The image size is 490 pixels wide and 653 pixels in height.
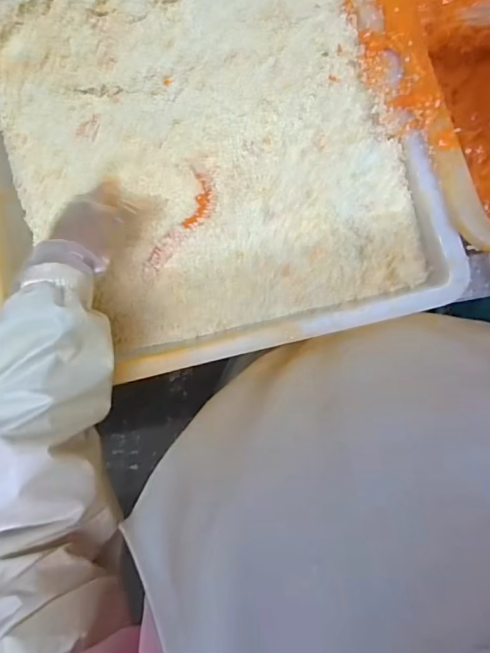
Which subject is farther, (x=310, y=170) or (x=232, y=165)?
(x=232, y=165)

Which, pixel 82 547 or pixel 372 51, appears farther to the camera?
pixel 372 51

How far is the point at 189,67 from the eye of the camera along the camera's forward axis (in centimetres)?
42.8

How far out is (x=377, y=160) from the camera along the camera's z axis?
0.405 m

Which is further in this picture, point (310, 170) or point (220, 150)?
point (220, 150)

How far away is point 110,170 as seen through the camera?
0.474 metres

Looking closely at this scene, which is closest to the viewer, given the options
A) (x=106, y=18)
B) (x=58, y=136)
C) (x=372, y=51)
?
(x=372, y=51)

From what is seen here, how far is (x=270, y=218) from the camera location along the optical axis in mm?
455

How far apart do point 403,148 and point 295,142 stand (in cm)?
10.3

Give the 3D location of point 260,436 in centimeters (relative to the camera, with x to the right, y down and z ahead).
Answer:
(0.8, 6.4, 31.8)

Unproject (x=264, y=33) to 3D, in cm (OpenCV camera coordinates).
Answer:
(1.9, -29.3, 41.3)

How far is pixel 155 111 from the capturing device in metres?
0.462

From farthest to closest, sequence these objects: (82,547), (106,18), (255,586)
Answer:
(106,18), (82,547), (255,586)

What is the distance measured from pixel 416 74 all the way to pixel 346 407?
10.92 inches

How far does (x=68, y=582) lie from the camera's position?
0.947 feet

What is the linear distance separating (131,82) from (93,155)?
0.092 metres

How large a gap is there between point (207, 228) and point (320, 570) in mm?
337

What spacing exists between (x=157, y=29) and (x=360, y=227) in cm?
28.9

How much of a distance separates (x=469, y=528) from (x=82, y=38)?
1.698 ft

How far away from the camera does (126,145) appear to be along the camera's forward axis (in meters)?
0.483

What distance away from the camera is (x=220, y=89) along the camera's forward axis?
17.67 inches

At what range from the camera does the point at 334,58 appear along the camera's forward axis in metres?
0.406

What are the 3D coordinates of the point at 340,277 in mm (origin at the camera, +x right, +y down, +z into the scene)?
(88, -54, 449)
